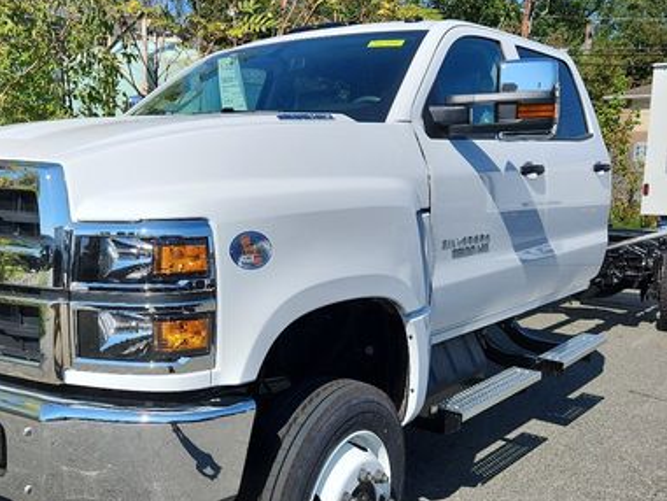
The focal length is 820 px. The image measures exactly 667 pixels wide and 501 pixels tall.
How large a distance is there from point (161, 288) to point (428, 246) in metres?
1.42

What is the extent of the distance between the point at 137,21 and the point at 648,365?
204 inches

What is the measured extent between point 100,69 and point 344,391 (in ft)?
14.6

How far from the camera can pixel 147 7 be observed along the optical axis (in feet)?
22.7

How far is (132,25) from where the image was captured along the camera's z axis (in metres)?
6.97

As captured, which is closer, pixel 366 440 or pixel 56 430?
pixel 56 430

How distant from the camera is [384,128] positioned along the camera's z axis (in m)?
3.21

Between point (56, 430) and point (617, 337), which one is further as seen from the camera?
point (617, 337)

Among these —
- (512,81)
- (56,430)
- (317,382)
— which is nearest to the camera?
(56,430)

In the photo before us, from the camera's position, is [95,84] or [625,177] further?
[625,177]

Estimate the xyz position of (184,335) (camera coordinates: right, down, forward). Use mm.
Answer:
(-402, 229, 2195)

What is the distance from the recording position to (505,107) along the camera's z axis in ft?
11.1

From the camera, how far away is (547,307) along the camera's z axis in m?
5.09

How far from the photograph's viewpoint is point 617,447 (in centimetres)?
486

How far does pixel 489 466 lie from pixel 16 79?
157 inches

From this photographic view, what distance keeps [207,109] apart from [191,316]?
6.54ft

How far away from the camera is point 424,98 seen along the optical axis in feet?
11.5

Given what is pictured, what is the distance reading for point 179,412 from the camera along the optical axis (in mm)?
2206

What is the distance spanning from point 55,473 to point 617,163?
2010cm

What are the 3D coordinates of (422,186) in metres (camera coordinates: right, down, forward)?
(0.35, -0.25, 3.29)

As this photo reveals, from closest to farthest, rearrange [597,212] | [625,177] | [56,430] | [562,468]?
[56,430]
[562,468]
[597,212]
[625,177]

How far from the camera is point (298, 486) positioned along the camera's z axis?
8.21 ft

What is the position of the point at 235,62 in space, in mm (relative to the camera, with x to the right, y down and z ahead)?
(-502, -956, 4221)
